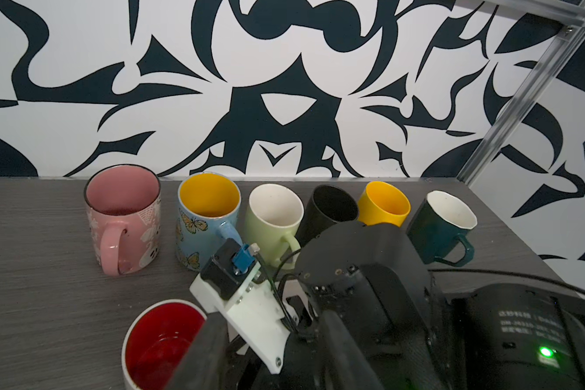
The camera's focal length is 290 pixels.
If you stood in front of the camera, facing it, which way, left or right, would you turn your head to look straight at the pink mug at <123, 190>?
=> right
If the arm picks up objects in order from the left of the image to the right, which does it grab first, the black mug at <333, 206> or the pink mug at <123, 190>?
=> the pink mug
